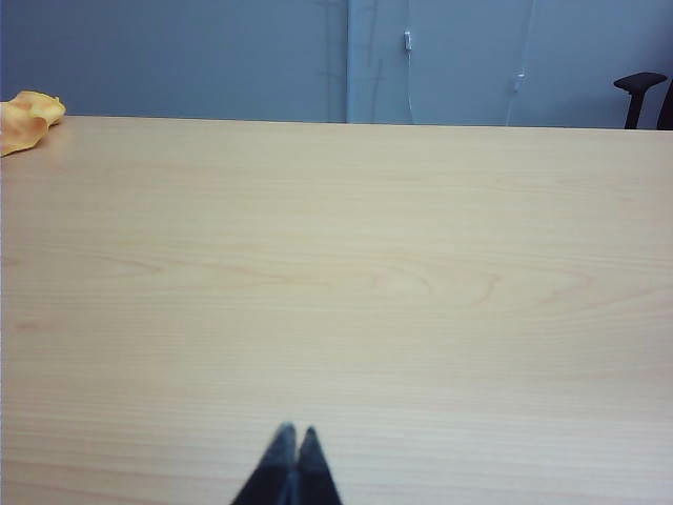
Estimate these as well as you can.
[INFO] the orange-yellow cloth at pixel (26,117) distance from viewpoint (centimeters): 60.8
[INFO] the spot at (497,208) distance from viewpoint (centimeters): 47.7
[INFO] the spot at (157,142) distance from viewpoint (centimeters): 62.3
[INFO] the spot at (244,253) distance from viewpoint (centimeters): 40.5
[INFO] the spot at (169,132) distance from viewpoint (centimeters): 65.6
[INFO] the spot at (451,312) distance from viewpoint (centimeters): 34.2
